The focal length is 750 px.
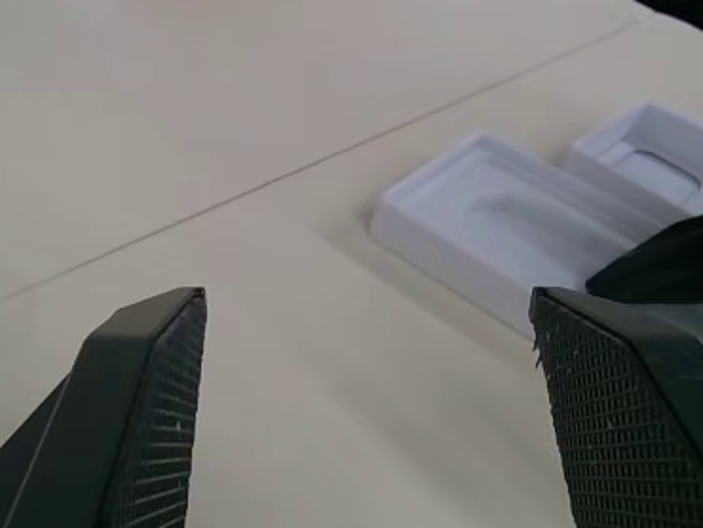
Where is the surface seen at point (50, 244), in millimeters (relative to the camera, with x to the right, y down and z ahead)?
(-115, -8, 277)

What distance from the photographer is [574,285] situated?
32.2 cm

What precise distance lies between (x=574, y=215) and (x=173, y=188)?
18.8cm

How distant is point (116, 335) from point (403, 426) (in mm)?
180

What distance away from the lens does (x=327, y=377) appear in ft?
0.841

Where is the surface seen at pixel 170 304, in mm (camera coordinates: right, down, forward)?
(-22, 5, 89)

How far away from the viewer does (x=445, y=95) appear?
0.437 metres

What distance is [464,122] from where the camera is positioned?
417mm

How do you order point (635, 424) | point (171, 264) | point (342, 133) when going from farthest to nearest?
point (342, 133), point (171, 264), point (635, 424)

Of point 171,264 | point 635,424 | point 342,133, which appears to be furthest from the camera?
point 342,133

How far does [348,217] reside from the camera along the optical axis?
328 mm

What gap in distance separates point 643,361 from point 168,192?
0.867 feet

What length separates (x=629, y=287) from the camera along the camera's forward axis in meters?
0.311

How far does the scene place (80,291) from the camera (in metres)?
0.262

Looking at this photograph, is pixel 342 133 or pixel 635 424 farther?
pixel 342 133

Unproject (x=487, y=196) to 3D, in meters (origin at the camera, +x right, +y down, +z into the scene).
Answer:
(0.064, -0.032, 0.359)

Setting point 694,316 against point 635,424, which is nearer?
point 635,424

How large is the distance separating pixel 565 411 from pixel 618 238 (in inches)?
10.86

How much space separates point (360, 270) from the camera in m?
0.304

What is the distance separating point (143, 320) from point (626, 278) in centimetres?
26.4

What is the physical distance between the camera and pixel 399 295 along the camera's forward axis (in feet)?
0.978

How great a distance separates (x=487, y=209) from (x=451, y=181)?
2.3 cm
